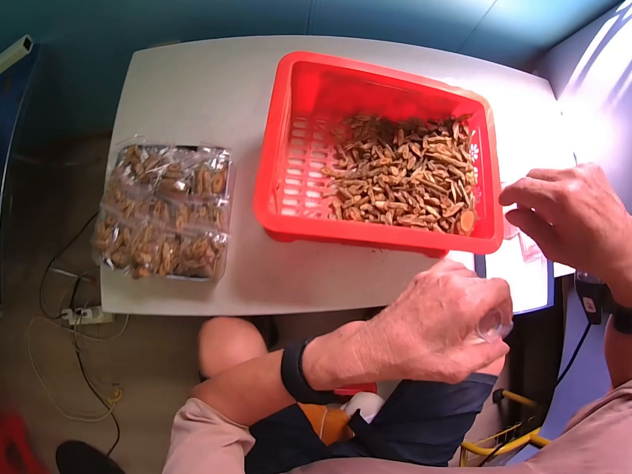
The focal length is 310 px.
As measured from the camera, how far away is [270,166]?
1.036 feet

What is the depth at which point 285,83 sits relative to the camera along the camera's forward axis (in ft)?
1.077

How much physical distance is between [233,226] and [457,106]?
1.210 feet

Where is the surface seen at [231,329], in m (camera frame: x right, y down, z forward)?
(-0.116, 0.127, 0.406)

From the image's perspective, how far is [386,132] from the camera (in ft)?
1.452

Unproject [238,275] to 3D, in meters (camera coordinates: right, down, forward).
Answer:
(-0.108, 0.055, 0.424)

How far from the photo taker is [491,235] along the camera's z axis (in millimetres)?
342

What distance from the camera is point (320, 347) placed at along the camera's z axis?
0.242 metres

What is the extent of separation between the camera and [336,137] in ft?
1.460

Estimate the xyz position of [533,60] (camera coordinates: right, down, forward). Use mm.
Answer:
(568, -456, 569)

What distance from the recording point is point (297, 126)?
46.2 cm

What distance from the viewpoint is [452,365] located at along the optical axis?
0.194m

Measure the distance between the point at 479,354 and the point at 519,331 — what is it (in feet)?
2.580

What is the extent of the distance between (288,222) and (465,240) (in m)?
0.203

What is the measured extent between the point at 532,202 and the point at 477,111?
0.245 meters

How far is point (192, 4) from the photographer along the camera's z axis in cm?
46.6

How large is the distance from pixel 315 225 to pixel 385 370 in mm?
163
